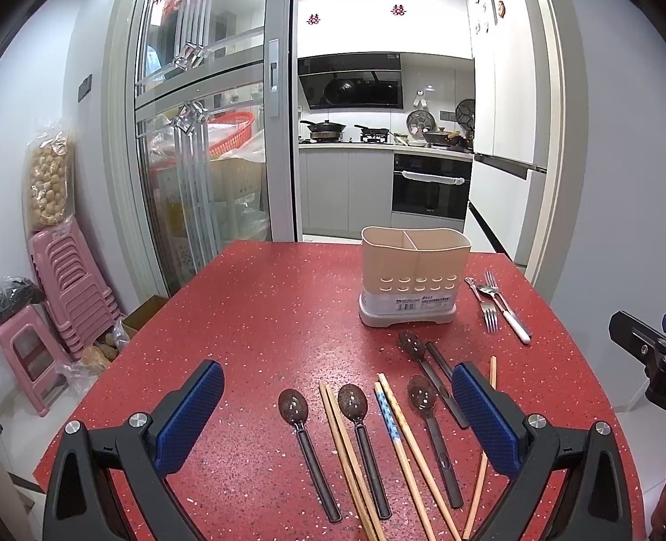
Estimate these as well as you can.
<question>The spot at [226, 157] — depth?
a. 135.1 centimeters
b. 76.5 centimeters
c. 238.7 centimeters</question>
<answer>b</answer>
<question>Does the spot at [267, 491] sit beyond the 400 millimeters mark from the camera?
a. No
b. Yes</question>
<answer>a</answer>
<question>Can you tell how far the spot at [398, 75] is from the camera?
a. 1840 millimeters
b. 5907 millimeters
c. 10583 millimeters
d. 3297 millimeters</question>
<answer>a</answer>
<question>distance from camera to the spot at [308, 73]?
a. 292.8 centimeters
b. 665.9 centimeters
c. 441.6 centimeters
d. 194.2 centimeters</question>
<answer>d</answer>
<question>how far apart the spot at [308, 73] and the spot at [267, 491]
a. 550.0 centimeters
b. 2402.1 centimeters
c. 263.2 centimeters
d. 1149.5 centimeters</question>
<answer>c</answer>
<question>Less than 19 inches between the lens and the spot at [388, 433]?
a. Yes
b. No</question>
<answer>a</answer>
